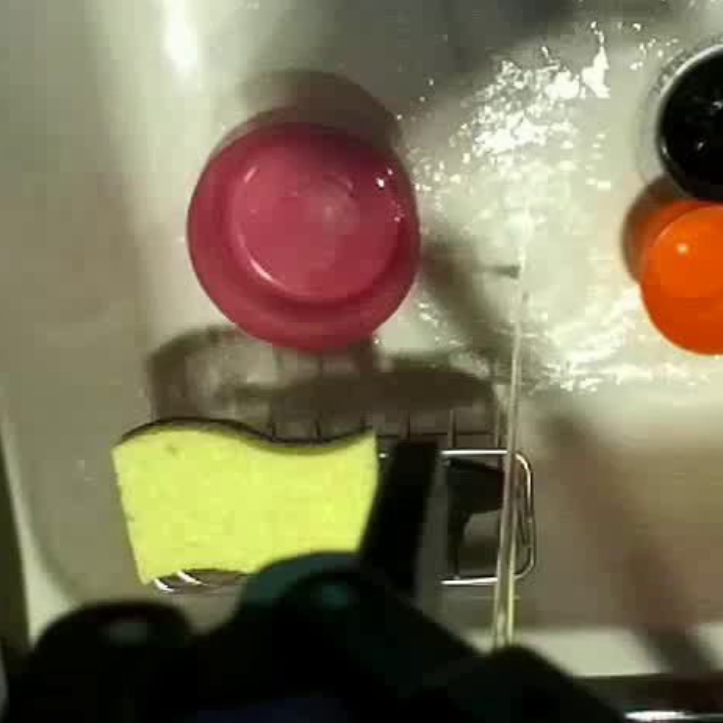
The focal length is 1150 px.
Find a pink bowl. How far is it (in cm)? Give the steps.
Location: (304, 213)
Opposite edges: (189, 217), (417, 255)
Apparent size = sqrt((417 - 189)^2 + (255 - 217)^2) = 231 px
True size ≈ 12.0 cm
Depth = focal length * true size / apparent size = 1150 * 12.0 / 231 = 59.7 cm
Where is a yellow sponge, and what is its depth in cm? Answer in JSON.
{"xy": [241, 503], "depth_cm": 51.2}
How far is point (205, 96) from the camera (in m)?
0.596
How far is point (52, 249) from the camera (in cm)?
53.0
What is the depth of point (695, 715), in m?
0.493
